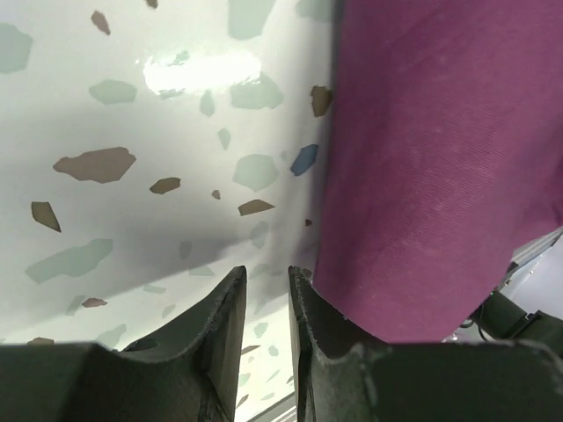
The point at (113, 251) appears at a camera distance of 0.121 m.
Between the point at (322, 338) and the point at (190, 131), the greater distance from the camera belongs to the point at (190, 131).
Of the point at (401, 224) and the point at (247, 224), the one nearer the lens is the point at (401, 224).
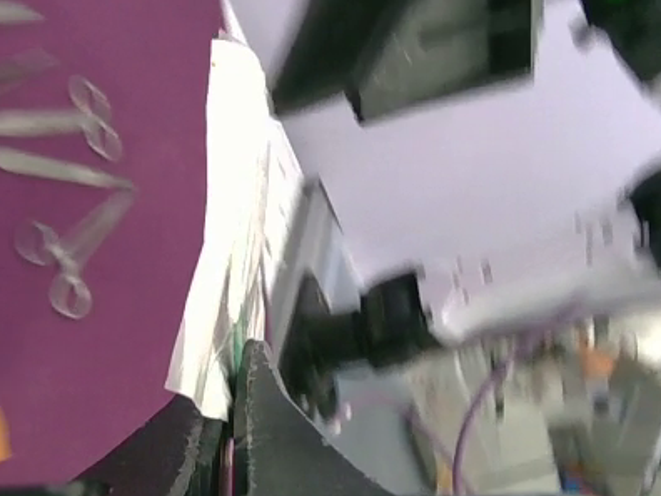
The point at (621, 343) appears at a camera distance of 0.992 m.
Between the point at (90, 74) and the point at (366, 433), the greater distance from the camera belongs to the point at (366, 433).
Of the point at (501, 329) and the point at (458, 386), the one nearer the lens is the point at (501, 329).
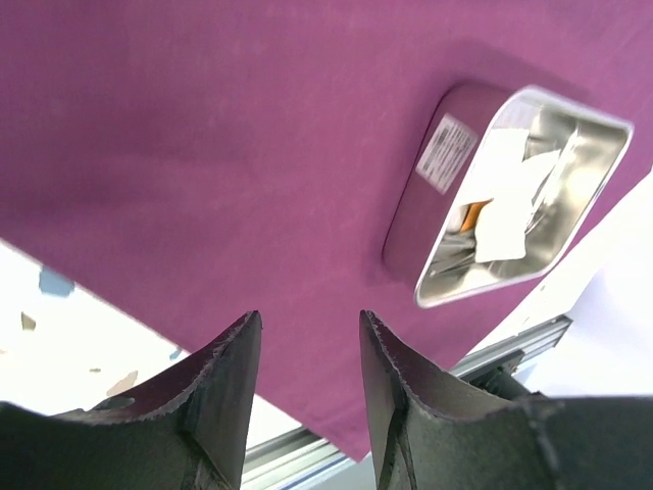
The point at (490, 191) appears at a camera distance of 0.332 m.
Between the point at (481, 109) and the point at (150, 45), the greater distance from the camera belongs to the point at (481, 109).
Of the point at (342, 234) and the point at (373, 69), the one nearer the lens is the point at (373, 69).
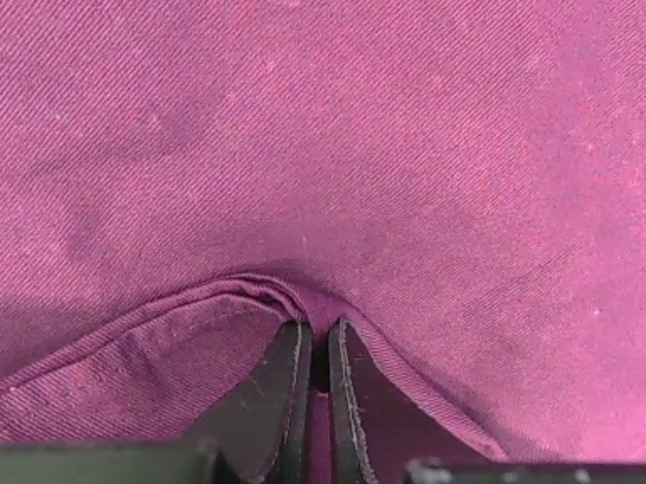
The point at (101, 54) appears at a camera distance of 0.119 m.
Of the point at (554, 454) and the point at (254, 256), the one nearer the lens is the point at (254, 256).
